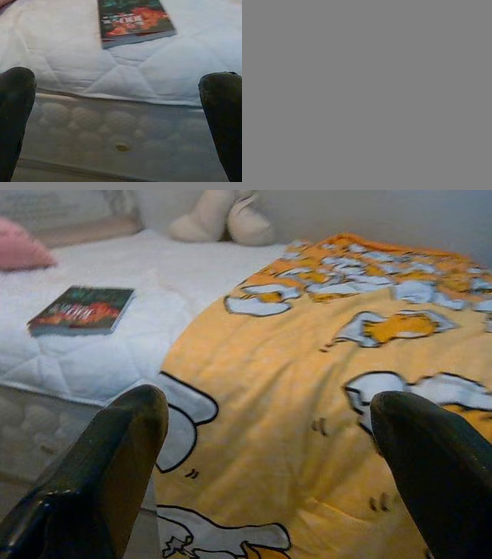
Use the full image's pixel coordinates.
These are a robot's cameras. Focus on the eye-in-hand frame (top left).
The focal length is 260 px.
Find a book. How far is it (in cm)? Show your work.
Position in the image: (133, 17)
Endpoints: (98, 23), (165, 11)
Apparent size = √((165 - 98)² + (23 - 11)²) = 68 px
Real size ≈ 14.2 cm
Distance from the camera = focal length · real size / apparent size = 260 · 14.2 / 68 = 54.3 cm
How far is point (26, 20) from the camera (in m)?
0.631
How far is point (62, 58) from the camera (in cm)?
52.0
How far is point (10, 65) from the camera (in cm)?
55.2
